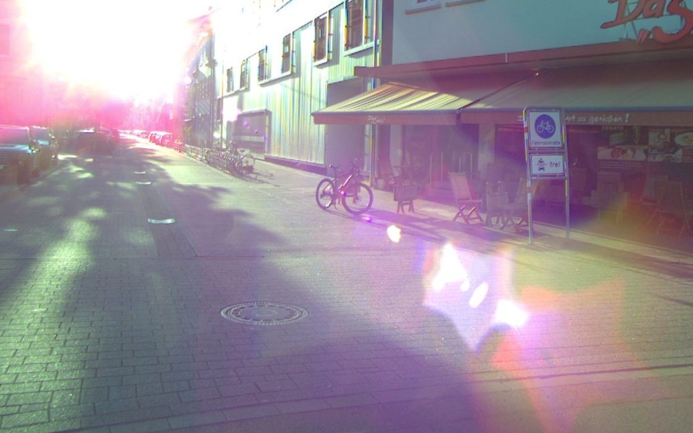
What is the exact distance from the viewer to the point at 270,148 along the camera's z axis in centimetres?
3426

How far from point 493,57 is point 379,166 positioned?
6.05m

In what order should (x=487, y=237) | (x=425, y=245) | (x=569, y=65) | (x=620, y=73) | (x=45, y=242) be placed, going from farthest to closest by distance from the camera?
1. (x=569, y=65)
2. (x=620, y=73)
3. (x=487, y=237)
4. (x=425, y=245)
5. (x=45, y=242)

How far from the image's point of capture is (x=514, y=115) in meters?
12.6

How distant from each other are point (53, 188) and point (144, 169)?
1046cm

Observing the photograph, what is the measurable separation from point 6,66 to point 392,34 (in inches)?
1117

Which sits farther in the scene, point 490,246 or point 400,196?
point 400,196

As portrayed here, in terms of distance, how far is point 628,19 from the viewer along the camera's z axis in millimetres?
14152

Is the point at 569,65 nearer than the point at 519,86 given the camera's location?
No

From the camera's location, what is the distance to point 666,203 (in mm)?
11866

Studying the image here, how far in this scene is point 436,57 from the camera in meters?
18.1

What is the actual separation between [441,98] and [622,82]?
382 cm

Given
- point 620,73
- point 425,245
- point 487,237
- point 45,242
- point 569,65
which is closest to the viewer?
point 45,242

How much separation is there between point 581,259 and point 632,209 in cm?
610

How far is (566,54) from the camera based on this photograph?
13.8 metres

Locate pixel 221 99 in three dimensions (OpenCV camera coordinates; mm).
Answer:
(-10459, -9254, 50569)

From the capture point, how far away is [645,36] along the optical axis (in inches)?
484

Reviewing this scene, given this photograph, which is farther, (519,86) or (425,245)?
(519,86)

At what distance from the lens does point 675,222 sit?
1295cm

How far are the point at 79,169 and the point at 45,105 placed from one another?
35.8 m

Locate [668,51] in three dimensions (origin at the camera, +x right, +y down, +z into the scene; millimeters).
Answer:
(6528, -3270, 13265)

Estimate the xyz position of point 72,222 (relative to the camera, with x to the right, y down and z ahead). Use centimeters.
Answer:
(-489, 11, 1079)

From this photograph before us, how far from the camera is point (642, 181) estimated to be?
13970 mm
